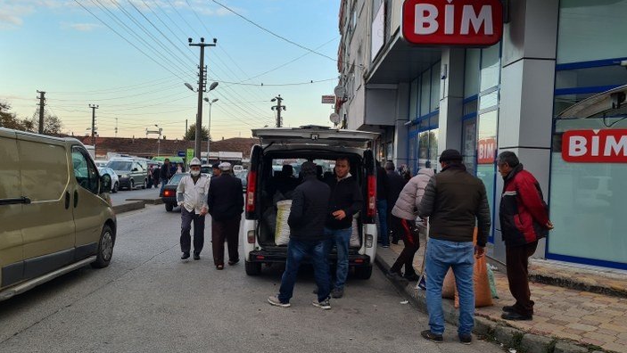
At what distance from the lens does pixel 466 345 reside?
5.06m

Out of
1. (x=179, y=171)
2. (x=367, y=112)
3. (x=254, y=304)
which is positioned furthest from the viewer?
(x=179, y=171)

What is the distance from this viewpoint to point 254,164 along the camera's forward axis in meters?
7.34

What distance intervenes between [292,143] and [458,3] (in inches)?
151

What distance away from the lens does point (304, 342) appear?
4904 millimetres

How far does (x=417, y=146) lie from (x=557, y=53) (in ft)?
26.9

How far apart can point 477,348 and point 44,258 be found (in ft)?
16.4

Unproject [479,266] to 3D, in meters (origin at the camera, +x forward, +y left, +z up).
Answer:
(5.89, -1.92, -1.04)

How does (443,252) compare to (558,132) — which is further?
(558,132)

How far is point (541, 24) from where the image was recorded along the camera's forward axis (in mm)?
7849

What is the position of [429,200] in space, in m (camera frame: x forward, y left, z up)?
(5.07, -1.16, -0.24)

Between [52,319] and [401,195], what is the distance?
14.9 ft

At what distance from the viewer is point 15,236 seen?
5.39 meters

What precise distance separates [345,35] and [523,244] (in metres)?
31.6

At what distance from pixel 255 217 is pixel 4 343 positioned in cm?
356

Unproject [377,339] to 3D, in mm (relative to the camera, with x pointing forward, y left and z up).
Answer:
(5125, -648, -1648)

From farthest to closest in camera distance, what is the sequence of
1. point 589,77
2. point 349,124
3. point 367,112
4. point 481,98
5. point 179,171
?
1. point 349,124
2. point 179,171
3. point 367,112
4. point 481,98
5. point 589,77

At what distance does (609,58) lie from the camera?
7.56 metres

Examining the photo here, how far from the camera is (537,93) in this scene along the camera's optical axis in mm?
7842

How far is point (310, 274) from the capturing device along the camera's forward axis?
827 cm

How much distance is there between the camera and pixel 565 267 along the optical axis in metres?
7.68

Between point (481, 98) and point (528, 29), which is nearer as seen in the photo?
point (528, 29)
